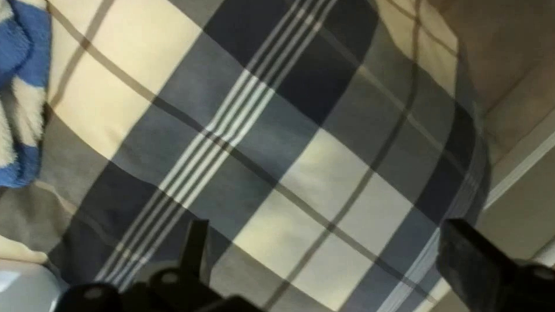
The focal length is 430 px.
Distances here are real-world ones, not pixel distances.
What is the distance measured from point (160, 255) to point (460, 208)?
1.248ft

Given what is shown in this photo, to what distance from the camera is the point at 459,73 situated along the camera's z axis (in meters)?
0.60

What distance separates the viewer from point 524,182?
1258 millimetres

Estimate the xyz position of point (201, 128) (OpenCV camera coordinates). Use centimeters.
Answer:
(-7.5, -2.6, 41.8)

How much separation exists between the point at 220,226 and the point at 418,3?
1.295 feet

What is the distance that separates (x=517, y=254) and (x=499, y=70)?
517mm

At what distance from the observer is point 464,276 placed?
5.71 inches

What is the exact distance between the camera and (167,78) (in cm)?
39.7

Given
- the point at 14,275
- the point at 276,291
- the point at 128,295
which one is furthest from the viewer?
the point at 276,291

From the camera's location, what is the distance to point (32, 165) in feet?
1.27

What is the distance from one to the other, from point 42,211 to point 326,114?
30.6 centimetres

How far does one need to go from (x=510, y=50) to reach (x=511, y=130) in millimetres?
231

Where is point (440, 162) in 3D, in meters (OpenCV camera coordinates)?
(0.195, 0.009, 0.529)

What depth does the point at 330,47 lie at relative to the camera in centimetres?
44.0

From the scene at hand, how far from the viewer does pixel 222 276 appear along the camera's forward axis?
45.6 centimetres

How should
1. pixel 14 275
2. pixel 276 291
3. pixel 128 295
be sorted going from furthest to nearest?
pixel 276 291
pixel 14 275
pixel 128 295

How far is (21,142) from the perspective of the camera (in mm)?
380

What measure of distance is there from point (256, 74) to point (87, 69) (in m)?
0.16

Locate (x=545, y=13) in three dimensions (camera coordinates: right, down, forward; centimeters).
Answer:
(72.3, -38.6, 124.0)

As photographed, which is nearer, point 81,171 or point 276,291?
point 81,171

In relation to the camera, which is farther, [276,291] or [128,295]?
[276,291]

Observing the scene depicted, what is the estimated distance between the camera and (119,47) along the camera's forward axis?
15.15 inches

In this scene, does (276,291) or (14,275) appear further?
(276,291)
